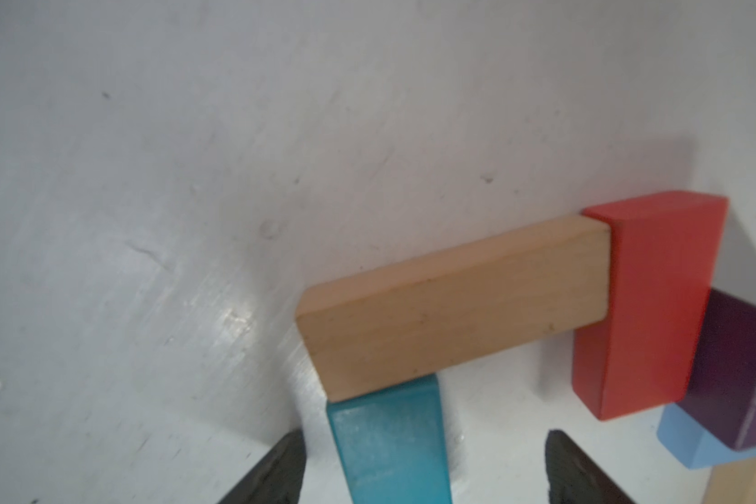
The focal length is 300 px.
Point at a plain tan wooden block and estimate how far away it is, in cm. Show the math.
Location: (393, 322)
Opposite edges: (308, 348), (608, 264)
Size in the image = sqrt((608 - 308)^2 + (348 - 264)^2) = 312 px
True size ≈ 7.6 cm
Depth = focal length * true size / size in the image = 300 * 7.6 / 312 = 7.3 cm
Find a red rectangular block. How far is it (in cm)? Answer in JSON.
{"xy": [632, 351], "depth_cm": 8.7}
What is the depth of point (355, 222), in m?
0.077
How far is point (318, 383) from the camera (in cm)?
9.1
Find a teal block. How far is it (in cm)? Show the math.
Location: (387, 424)
Opposite edges: (345, 473), (445, 445)
Size in the image = sqrt((445 - 345)^2 + (473 - 445)^2) = 104 px
True size ≈ 2.9 cm
Depth = focal length * true size / size in the image = 300 * 2.9 / 104 = 8.4 cm
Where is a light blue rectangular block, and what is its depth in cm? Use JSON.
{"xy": [696, 447], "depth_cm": 11.0}
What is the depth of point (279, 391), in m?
0.090
